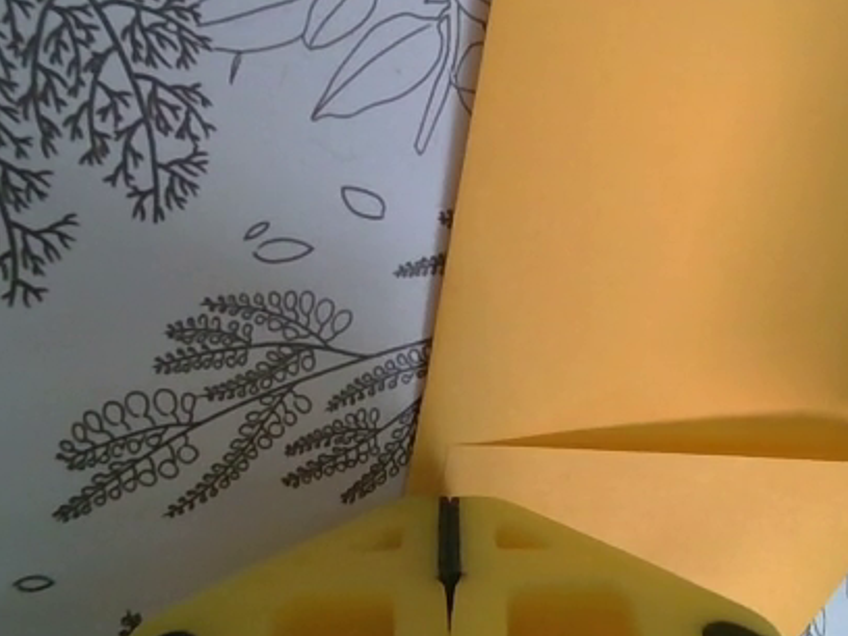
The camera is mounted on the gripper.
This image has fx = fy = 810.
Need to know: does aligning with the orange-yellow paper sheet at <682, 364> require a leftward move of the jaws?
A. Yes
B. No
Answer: B
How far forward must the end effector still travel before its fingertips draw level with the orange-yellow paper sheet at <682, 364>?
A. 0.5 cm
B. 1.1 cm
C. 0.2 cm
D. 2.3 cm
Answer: D
